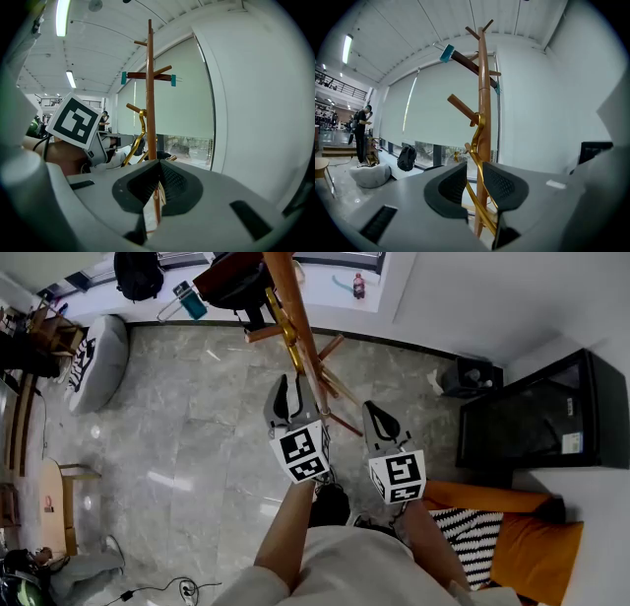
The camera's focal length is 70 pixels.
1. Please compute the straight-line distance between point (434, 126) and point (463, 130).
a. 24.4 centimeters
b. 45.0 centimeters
b
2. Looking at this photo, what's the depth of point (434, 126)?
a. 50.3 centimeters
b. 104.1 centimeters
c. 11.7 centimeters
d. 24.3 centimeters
b
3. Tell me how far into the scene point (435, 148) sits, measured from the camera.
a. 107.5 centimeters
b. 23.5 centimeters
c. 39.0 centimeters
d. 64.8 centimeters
a
